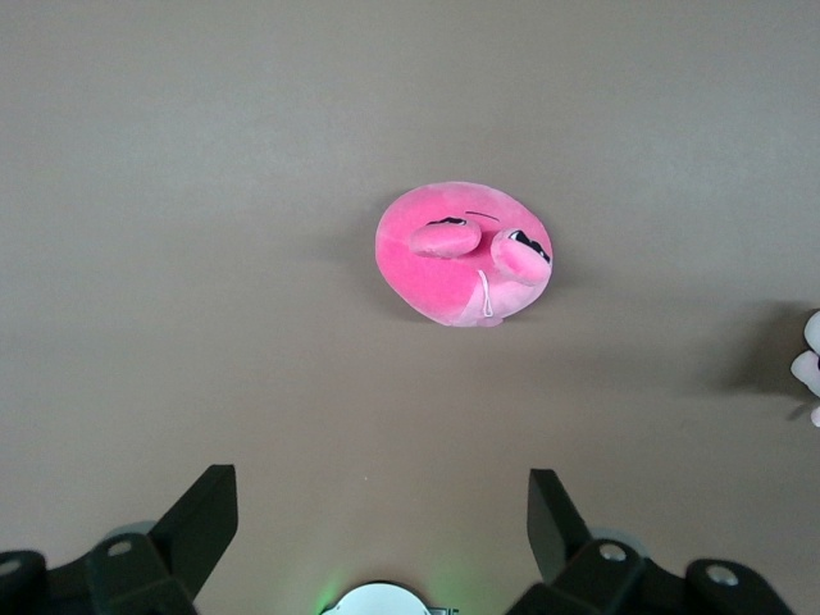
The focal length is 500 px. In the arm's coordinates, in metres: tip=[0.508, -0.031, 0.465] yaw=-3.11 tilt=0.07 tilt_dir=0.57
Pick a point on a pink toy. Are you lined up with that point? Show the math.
Pink toy: pixel (461, 253)
Going straight down, the gripper lands at: (428, 318)
Offset right in the picture ≈ 0.037 m
Offset up in the picture ≈ 0.079 m
Picture right, in the arm's axes = (cos(yaw), sin(yaw)) = (cos(-3.11), sin(-3.11)) = (-1.000, -0.032)
Picture up, in the arm's axes = (-sin(yaw), cos(yaw)) = (0.032, -1.000)
Move = offset right × picture right + offset up × picture up = 0.037 × (-1.000, -0.032) + 0.079 × (0.032, -1.000) = (-0.034, -0.080) m
New position = tip + move = (0.508, -0.031) + (-0.034, -0.080) = (0.474, -0.111) m
Distance to move = √((-0.034)² + (-0.080)²) = 0.087 m
Lined up (within 0.02 m)? 0.087 ≥ 0.02, so no
